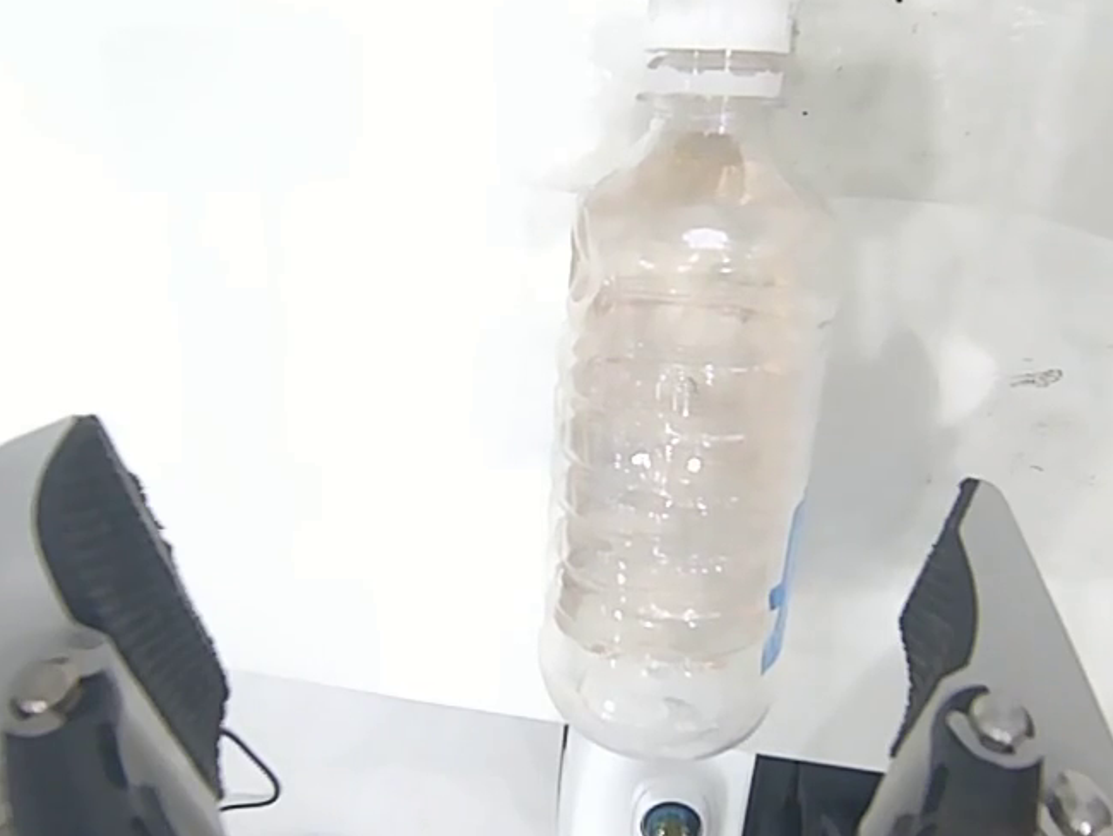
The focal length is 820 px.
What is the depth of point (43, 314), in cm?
25.1
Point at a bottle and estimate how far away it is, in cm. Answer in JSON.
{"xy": [690, 425], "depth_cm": 17.9}
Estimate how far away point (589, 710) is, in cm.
21.0
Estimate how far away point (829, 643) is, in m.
0.264
